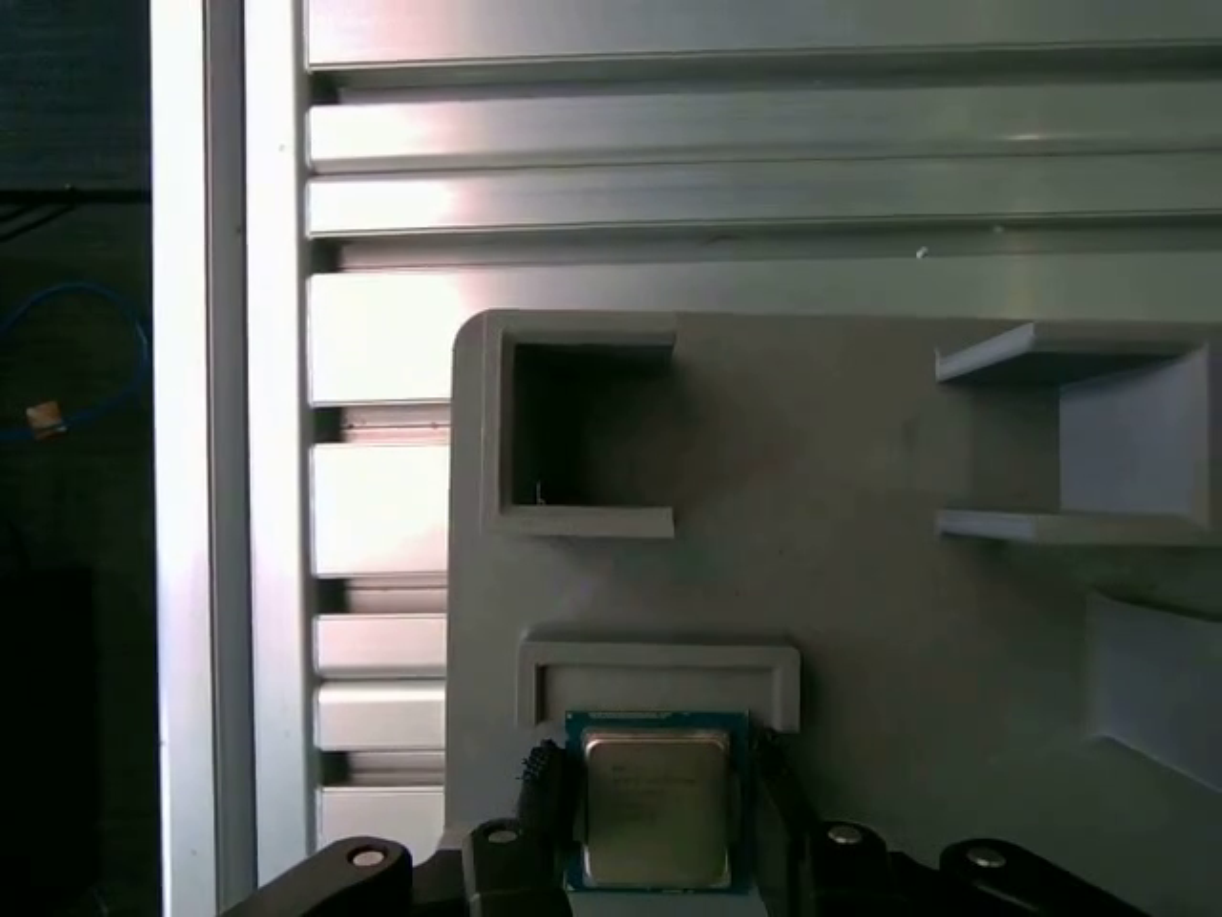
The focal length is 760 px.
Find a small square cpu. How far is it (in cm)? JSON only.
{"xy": [663, 807], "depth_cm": 14.6}
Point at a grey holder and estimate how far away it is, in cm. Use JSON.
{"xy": [1138, 402], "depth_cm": 14.1}
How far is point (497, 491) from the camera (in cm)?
12.9
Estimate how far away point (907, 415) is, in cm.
16.7
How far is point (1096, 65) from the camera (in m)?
0.176
